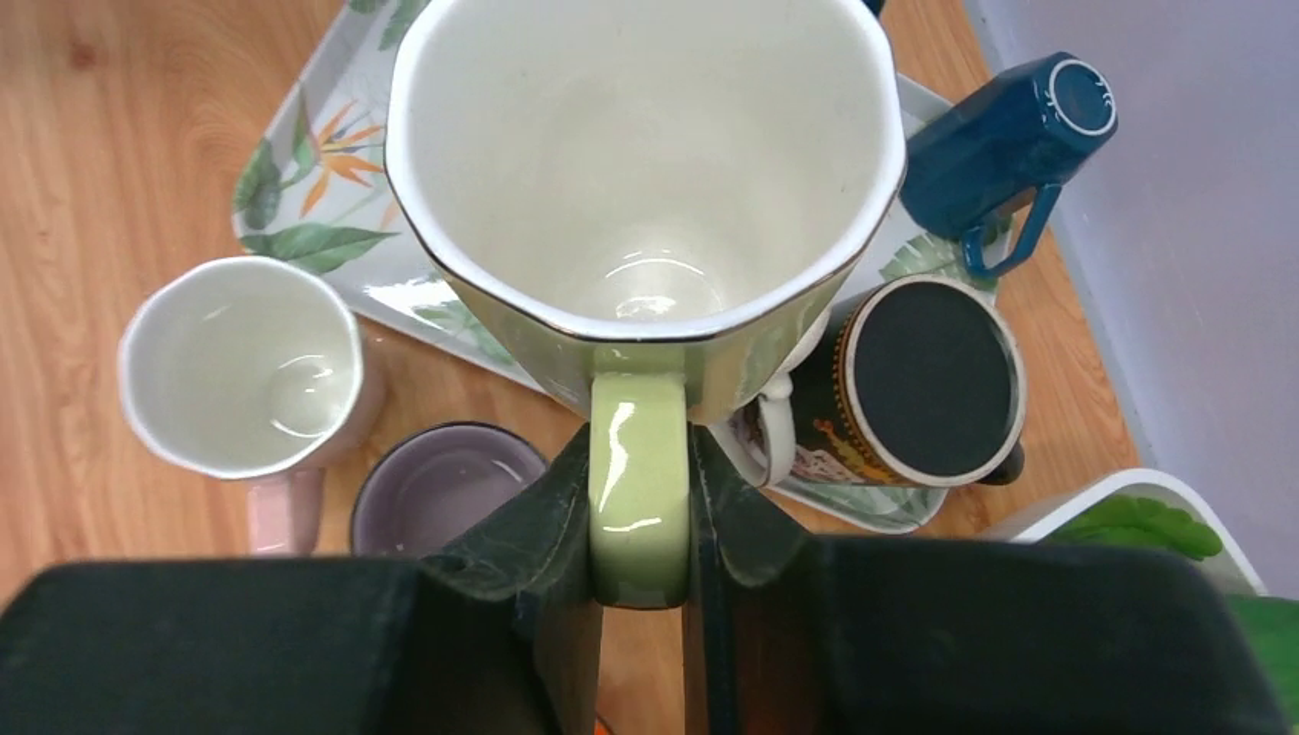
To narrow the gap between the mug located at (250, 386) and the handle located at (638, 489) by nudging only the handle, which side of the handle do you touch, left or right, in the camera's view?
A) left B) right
B

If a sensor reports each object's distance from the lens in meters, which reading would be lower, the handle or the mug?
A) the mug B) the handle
B

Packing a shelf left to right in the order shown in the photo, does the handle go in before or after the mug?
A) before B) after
B

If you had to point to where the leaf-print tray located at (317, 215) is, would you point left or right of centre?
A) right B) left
B

